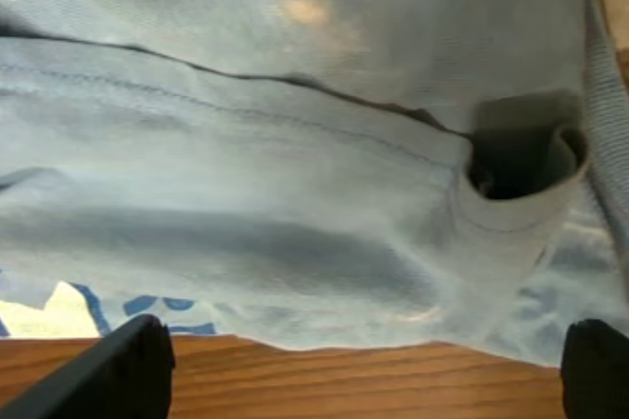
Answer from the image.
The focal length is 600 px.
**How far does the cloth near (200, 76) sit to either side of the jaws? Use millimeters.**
left: 43

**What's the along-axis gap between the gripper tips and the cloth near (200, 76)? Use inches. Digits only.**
2.9

